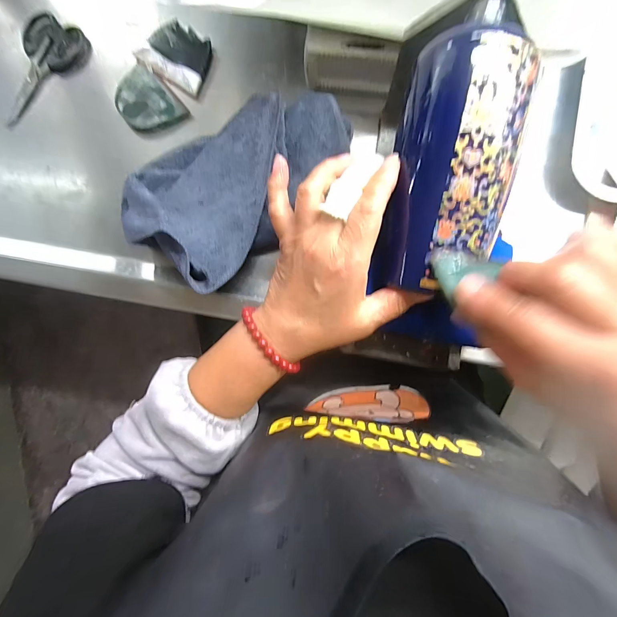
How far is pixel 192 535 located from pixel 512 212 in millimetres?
425

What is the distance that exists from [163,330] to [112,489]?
0.814 m

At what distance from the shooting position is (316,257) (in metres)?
0.216

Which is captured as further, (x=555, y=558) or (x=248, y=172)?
(x=248, y=172)

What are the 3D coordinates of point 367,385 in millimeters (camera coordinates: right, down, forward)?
(67, 87, 363)

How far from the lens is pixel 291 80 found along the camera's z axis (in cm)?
35.2

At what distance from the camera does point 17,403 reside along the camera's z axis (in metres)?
0.973

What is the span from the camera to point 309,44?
29.7 cm

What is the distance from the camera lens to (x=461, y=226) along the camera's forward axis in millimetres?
204

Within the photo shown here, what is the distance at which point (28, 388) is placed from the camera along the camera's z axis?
944mm

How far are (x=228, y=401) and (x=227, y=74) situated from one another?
353 mm

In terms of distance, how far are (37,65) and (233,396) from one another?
17.52 inches

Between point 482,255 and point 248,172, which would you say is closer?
point 482,255

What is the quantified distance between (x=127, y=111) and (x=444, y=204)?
34.6 centimetres

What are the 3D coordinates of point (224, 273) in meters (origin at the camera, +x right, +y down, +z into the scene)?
(-0.080, -0.034, 0.303)

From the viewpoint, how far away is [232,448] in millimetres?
264

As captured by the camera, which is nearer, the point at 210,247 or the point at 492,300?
the point at 492,300

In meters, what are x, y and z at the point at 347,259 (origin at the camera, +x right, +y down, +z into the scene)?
(0.026, -0.032, 0.209)

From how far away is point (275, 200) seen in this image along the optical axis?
238 millimetres

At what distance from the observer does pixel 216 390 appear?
248 mm

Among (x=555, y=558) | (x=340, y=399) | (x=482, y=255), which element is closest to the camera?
(x=555, y=558)

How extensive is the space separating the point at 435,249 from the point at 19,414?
129.0 centimetres

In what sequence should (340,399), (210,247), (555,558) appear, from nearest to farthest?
(555,558) → (210,247) → (340,399)
